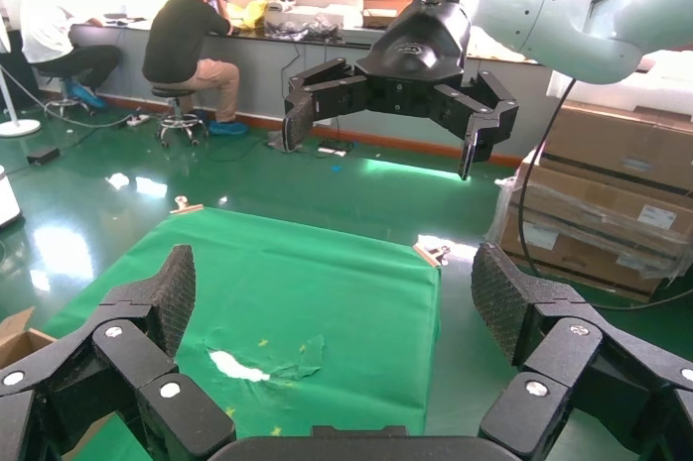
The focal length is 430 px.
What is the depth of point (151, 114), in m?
3.757
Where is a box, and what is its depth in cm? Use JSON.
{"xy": [644, 152], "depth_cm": 154.8}
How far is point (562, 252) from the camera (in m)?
1.857
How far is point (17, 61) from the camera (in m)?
3.590
